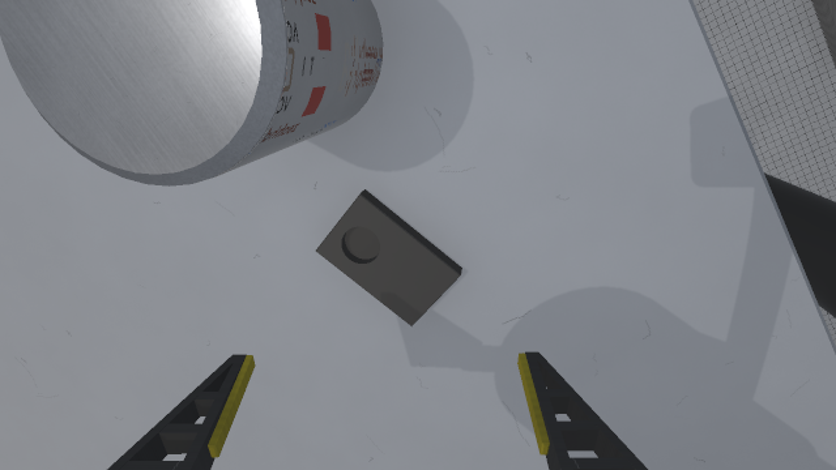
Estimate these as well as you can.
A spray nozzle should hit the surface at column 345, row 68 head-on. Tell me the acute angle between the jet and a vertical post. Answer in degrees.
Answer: 90
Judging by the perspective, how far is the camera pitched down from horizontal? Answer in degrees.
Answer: 69
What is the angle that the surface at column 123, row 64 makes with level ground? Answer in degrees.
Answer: 0
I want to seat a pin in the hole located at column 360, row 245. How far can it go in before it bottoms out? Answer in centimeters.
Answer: 0.6
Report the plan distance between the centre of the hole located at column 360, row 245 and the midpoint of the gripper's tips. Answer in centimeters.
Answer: 3.0
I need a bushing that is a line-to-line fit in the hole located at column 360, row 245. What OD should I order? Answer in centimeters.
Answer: 1.9
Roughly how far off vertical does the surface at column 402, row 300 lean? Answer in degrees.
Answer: 90
